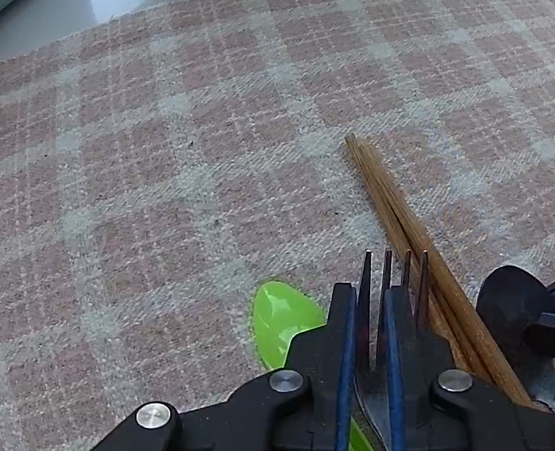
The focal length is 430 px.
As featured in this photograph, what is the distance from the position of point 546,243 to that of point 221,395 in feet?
0.436

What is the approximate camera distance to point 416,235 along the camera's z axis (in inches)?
5.51

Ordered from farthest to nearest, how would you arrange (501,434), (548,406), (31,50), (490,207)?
(31,50) → (490,207) → (548,406) → (501,434)

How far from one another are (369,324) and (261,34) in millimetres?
138

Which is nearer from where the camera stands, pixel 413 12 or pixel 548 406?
pixel 548 406

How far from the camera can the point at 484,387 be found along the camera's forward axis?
0.073m

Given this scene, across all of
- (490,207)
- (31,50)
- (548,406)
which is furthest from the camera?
(31,50)

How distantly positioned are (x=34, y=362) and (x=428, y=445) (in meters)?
0.127

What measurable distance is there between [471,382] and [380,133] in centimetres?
11.2

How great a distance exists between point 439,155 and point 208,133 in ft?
0.303

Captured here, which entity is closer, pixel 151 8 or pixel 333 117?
pixel 333 117

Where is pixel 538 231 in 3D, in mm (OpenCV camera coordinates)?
(102, 4, 146)

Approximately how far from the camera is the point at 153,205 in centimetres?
15.0

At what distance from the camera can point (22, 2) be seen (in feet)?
0.675

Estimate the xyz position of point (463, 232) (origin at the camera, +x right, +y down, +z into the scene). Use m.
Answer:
(0.068, 0.003, 0.147)

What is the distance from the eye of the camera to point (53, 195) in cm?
15.1

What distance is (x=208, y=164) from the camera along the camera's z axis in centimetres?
15.7

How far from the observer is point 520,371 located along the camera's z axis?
4.67 inches

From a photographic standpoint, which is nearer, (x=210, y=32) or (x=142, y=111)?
(x=142, y=111)

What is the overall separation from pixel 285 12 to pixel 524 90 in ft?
0.418

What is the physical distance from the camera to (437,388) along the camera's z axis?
0.076m

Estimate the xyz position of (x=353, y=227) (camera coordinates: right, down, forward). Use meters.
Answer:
(0.026, 0.001, 0.147)

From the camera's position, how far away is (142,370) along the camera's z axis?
127 mm
